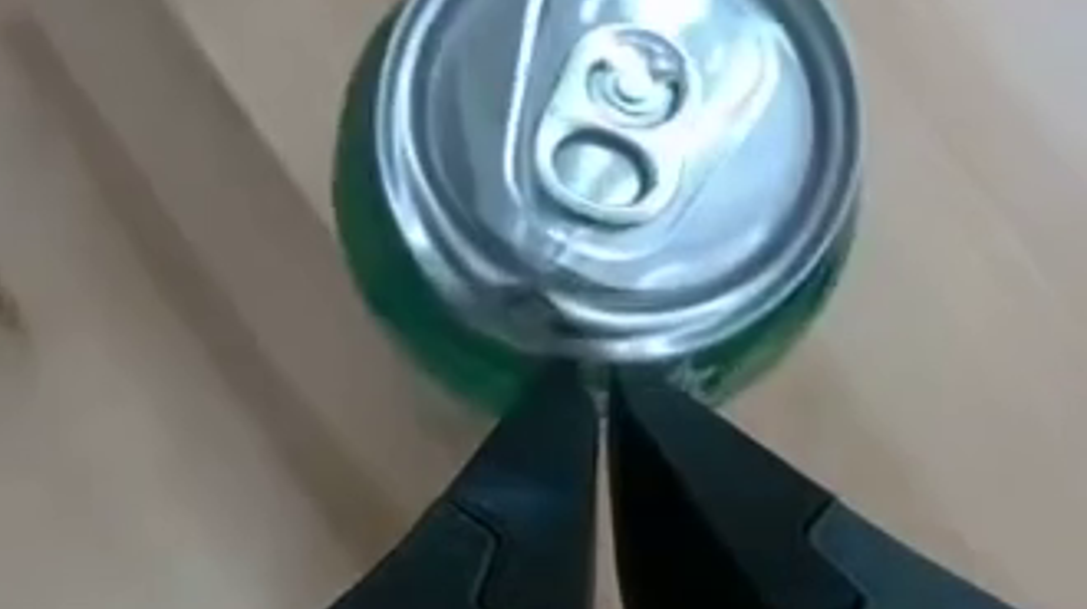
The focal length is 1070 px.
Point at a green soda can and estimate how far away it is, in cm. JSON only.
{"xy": [611, 116], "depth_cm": 11.4}
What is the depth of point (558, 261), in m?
0.109
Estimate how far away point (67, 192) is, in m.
0.278
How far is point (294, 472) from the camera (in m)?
0.265
